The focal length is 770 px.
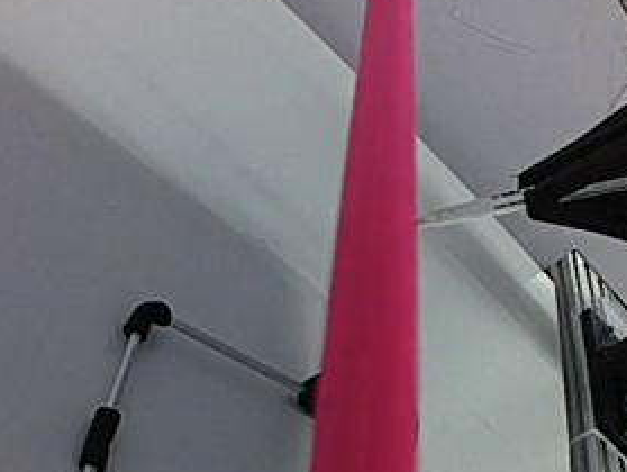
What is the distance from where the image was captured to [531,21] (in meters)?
0.76

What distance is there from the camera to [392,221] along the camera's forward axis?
75mm

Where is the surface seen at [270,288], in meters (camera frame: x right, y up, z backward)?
(-0.024, -0.030, -0.436)

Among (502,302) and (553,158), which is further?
(502,302)

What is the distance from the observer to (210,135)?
0.49 m

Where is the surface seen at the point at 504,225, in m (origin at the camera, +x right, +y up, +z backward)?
(0.217, 0.013, -0.859)

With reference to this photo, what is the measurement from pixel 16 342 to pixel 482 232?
1.770 feet

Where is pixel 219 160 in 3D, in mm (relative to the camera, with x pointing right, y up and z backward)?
(-59, 48, -482)

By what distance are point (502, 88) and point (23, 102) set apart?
54.7cm

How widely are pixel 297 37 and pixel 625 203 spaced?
0.43 metres

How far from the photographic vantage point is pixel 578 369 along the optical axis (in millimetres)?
684

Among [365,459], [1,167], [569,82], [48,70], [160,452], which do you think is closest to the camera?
[365,459]

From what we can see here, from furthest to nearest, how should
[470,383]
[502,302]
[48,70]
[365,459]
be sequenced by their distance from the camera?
[502,302], [470,383], [48,70], [365,459]

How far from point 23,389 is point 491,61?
2.084 ft

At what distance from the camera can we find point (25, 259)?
0.32 meters

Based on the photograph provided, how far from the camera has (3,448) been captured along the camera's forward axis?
0.26 metres

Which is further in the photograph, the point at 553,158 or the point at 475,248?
the point at 475,248

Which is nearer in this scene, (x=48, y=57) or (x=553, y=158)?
(x=553, y=158)

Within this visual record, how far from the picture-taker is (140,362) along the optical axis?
32.9 centimetres

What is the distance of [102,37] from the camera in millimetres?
476

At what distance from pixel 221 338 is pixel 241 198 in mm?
121

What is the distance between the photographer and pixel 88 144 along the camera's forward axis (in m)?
0.40

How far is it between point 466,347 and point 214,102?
0.26 meters
